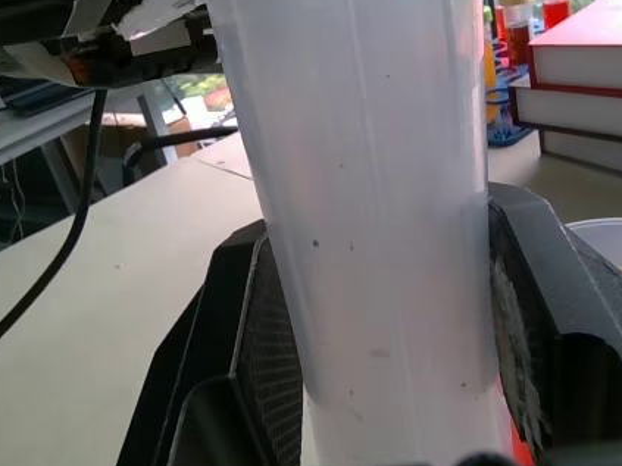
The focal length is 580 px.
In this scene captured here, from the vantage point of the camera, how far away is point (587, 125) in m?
0.415

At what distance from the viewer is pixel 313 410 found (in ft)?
0.317

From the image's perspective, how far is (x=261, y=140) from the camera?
0.076 metres

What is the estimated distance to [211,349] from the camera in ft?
0.219

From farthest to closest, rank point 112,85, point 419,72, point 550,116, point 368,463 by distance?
point 550,116, point 112,85, point 368,463, point 419,72

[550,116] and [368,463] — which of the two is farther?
[550,116]

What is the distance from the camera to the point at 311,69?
0.068m

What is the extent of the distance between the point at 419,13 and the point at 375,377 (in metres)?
0.050

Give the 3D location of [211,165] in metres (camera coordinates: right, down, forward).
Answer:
(-0.113, -0.077, 0.662)

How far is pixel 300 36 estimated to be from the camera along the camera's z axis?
66 millimetres

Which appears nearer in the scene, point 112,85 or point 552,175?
point 112,85

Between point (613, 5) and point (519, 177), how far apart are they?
5.92 inches

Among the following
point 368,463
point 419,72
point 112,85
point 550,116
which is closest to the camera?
point 419,72

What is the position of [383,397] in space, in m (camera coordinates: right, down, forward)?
(0.011, 0.024, 0.087)

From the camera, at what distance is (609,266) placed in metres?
0.069

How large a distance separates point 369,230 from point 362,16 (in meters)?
0.026

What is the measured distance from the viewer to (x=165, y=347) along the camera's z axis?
0.069m

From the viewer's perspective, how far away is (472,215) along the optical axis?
7.7 cm

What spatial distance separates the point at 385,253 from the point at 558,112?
0.407 meters

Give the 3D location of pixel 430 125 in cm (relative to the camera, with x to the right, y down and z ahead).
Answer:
(1.4, -1.3, 7.0)

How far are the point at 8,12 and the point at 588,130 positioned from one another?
0.388 meters

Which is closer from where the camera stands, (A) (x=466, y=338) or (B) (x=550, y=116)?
(A) (x=466, y=338)
